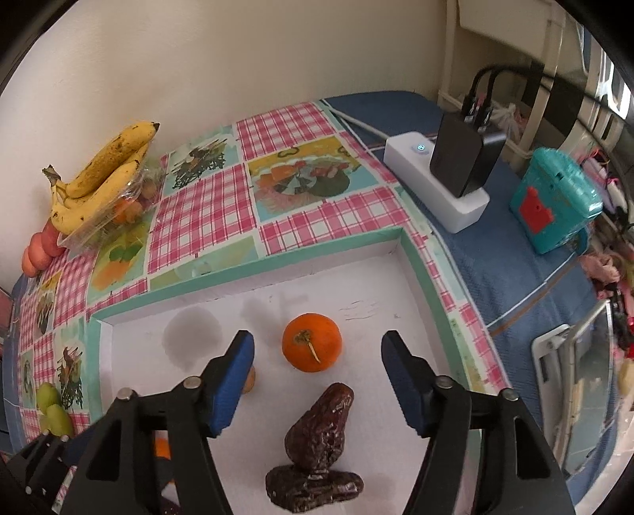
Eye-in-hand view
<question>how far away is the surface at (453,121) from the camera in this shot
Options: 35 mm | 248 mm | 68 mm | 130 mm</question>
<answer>130 mm</answer>
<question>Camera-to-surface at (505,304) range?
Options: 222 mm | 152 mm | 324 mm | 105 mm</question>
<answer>152 mm</answer>
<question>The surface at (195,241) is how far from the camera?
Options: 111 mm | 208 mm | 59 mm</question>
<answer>208 mm</answer>
